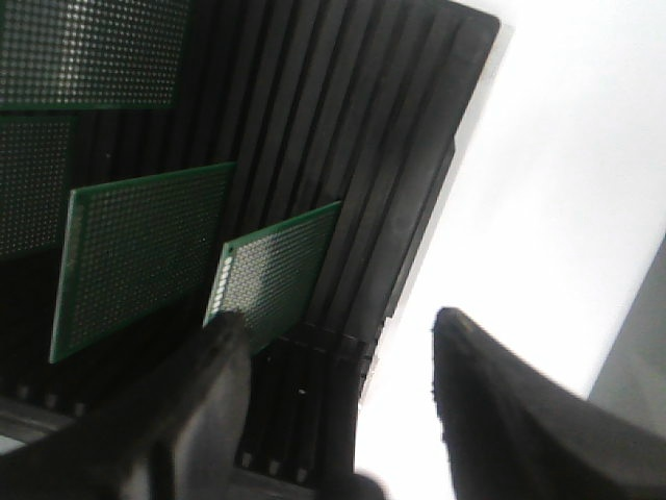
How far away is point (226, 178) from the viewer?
210 millimetres

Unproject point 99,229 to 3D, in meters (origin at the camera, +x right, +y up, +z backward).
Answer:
(-0.072, -0.001, -0.158)

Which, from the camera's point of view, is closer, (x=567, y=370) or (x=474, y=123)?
(x=474, y=123)

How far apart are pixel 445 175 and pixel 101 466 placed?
0.570ft

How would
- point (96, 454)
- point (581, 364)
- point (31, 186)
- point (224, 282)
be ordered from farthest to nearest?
point (581, 364)
point (31, 186)
point (224, 282)
point (96, 454)

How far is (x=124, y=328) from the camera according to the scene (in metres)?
0.204

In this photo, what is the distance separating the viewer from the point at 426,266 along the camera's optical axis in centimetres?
24.7

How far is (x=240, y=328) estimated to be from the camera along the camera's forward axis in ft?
0.364

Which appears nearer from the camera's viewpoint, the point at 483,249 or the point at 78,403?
the point at 78,403

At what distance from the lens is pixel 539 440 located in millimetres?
73

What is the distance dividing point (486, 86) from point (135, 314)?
17.2 cm

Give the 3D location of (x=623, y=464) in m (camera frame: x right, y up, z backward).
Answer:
(0.035, -0.029, -0.062)

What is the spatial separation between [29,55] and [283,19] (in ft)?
0.282

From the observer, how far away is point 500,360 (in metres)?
0.093

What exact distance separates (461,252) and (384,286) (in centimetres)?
4.6

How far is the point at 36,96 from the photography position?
0.497ft

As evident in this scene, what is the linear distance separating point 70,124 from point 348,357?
6.09 inches

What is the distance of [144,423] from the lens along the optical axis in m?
0.075

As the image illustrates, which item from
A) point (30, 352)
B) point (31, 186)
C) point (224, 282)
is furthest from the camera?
point (31, 186)

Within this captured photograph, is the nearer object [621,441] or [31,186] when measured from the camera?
[621,441]

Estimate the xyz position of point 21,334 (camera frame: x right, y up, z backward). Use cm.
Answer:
(-11.1, -3.8, -18.2)

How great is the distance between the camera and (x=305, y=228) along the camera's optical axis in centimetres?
19.1

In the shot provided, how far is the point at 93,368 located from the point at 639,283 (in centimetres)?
23.7
